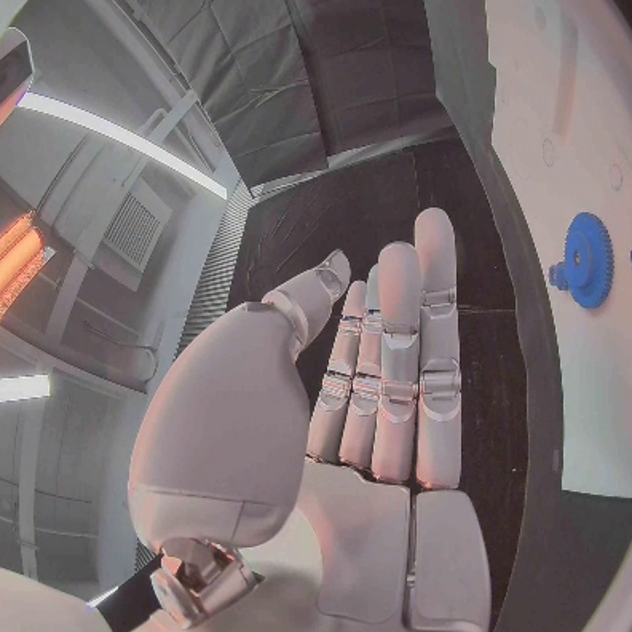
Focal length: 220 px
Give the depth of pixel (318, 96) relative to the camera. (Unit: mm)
around 866 mm
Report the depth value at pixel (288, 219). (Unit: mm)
around 1161 mm
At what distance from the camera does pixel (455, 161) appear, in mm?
around 891 mm
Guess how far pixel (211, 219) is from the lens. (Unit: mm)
around 1995 mm
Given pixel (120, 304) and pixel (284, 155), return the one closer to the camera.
pixel (284, 155)
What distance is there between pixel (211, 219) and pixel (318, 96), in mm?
around 1563 mm
